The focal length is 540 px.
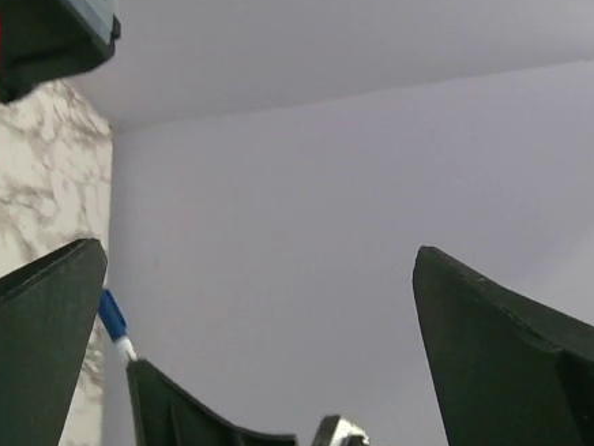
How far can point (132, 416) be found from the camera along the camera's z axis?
34.6 centimetres

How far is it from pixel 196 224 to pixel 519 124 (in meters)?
0.561

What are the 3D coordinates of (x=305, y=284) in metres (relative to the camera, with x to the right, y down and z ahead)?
(0.013, 0.096, 0.852)

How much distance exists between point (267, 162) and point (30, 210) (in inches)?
15.61

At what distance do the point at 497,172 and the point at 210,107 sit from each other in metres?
0.495

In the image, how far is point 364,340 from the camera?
32.11 inches

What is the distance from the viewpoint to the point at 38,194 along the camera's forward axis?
2.271 feet

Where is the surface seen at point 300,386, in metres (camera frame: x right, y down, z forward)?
(0.004, 0.242, 0.808)

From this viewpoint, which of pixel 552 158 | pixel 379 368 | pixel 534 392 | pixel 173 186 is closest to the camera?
pixel 534 392

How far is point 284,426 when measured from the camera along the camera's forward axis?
0.793 meters

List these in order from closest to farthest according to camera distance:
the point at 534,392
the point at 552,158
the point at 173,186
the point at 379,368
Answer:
1. the point at 534,392
2. the point at 379,368
3. the point at 552,158
4. the point at 173,186

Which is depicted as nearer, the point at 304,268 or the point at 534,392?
the point at 534,392

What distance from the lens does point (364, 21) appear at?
0.754 m

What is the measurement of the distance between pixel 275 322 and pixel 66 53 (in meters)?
0.524

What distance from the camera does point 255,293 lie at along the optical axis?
85.8 centimetres

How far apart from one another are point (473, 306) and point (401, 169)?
2.625 feet

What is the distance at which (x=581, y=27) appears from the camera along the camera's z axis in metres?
0.815

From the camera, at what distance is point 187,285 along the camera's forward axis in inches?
34.43

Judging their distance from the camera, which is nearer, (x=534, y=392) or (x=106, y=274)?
(x=534, y=392)

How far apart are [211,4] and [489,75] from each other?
498 millimetres

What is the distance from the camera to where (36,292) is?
10.7cm

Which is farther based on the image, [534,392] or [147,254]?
[147,254]

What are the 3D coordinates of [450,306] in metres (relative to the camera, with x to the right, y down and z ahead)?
(0.034, 0.018, 0.120)
